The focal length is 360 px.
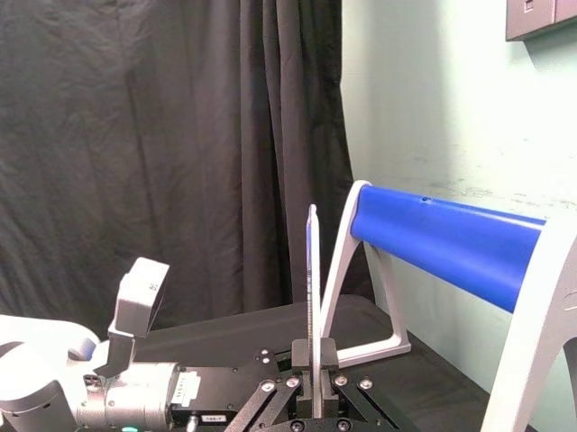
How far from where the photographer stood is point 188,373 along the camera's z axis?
32.7cm

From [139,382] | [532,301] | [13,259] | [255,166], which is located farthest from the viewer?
[13,259]

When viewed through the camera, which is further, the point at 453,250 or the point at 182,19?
the point at 182,19

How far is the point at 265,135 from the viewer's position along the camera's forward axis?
96.1 cm

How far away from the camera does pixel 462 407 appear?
1.424 feet

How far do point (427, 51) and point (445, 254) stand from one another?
71.1 cm

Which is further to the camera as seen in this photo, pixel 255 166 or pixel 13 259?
pixel 13 259

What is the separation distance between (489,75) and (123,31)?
1.002 m

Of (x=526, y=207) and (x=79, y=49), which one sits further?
(x=79, y=49)

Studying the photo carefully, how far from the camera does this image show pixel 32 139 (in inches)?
44.52

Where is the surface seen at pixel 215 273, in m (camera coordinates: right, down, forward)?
(-0.246, 0.165, 1.136)

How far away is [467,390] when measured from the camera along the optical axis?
46.0 centimetres

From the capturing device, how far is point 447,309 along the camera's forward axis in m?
0.911

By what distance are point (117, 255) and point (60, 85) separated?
564mm

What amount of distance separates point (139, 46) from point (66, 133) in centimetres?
36.5

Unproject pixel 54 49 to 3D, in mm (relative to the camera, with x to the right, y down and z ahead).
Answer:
(-726, -526, 1074)

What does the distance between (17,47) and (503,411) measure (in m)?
1.455

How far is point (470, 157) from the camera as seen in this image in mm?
769

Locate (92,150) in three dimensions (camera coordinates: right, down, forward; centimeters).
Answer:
(-64.0, -22.8, 112.9)

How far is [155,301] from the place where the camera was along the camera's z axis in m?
0.237

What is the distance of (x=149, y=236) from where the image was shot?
117.4 cm

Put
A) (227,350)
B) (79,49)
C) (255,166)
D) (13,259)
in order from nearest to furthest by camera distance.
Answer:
1. (227,350)
2. (255,166)
3. (79,49)
4. (13,259)

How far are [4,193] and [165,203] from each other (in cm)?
54.5
